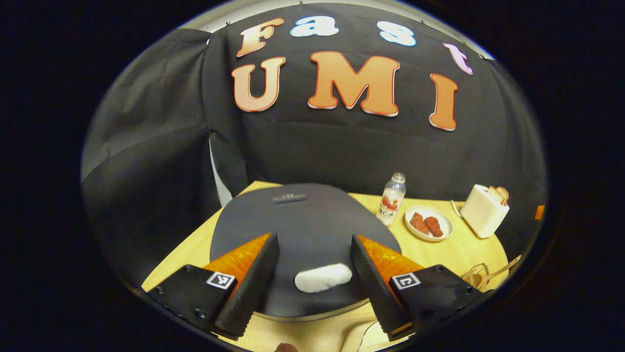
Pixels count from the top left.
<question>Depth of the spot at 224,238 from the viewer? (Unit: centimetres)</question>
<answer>approximately 14.2 centimetres</answer>
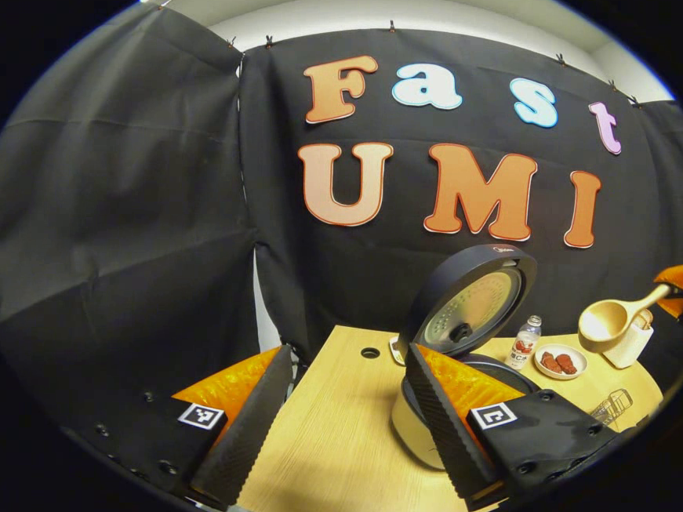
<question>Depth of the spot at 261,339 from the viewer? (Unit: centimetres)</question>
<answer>approximately 106.9 centimetres</answer>
